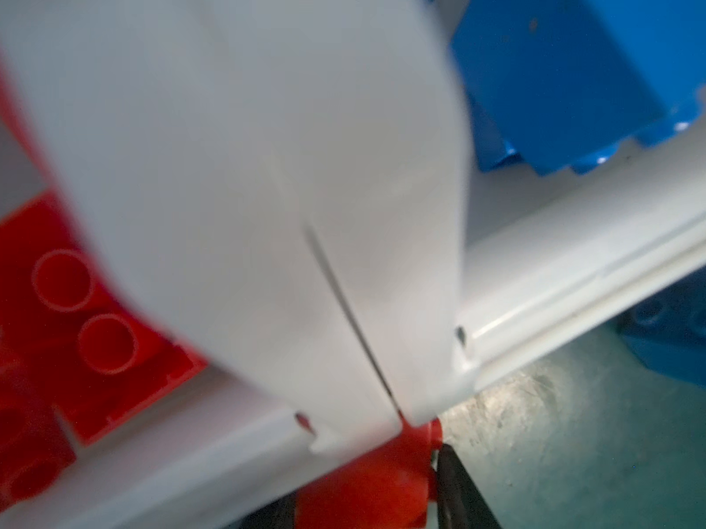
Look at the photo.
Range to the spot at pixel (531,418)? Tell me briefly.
The camera is 0.098 m from the spot at pixel (531,418).

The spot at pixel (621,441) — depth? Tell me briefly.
Approximately 0.099 m.

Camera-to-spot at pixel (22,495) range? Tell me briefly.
Roughly 0.064 m from the viewpoint.

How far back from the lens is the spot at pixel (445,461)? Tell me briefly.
Roughly 0.079 m from the viewpoint.

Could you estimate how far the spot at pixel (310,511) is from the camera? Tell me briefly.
Roughly 0.078 m.

